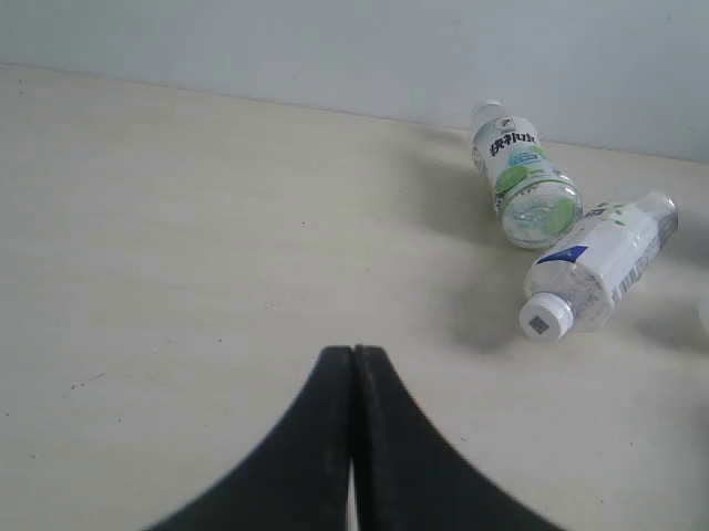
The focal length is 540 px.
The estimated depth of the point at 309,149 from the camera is 57.5 centimeters.
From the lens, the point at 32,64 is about 62.9 centimeters away.
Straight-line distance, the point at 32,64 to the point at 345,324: 51.1 centimeters.
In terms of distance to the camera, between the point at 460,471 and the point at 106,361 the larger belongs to the point at 106,361.
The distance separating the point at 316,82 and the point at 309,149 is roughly 11.9 centimeters.
